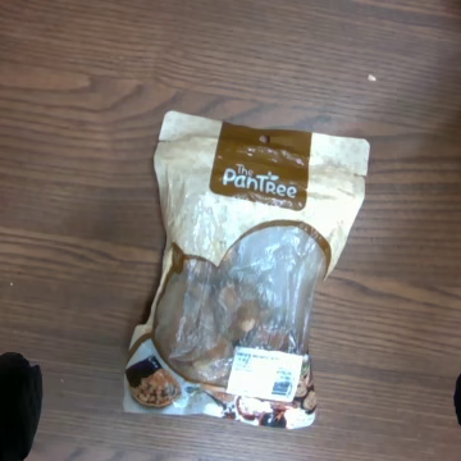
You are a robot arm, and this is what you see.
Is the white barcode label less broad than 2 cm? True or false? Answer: false
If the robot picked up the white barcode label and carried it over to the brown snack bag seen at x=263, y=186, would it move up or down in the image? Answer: up
